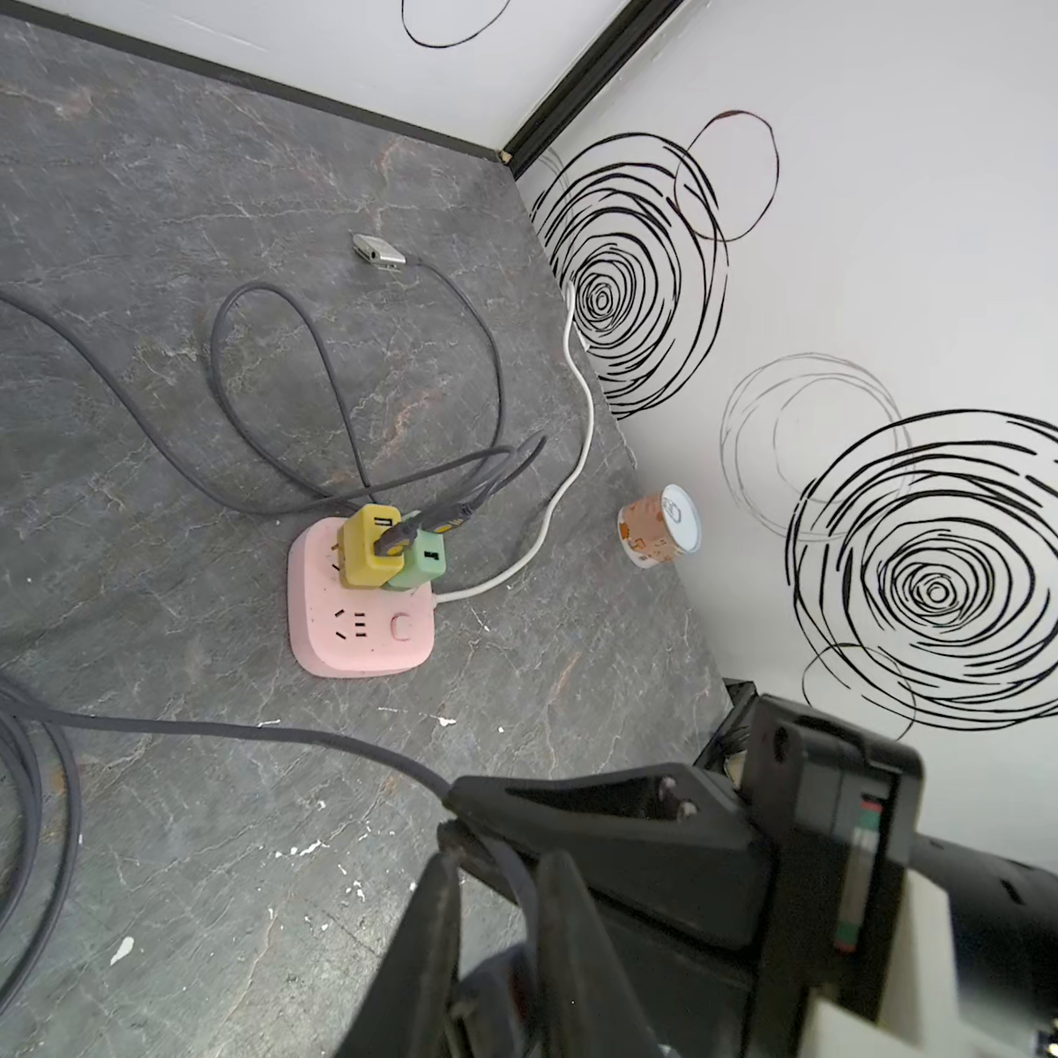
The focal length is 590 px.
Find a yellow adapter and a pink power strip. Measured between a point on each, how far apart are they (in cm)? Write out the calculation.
Yellow adapter: at (368, 567), depth ≈ 35.6 cm
Pink power strip: at (357, 633), depth ≈ 38.3 cm
Difference across the image ≈ 4.4 cm
Depth difference = 38.3 - 35.6 = 2.7 cm
Total distance = √(difference across the image² + depth difference²) = √(4.4² + 2.7²) = 5.2 cm
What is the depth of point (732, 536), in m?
0.754
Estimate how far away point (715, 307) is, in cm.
70.4
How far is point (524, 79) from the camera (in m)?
0.691
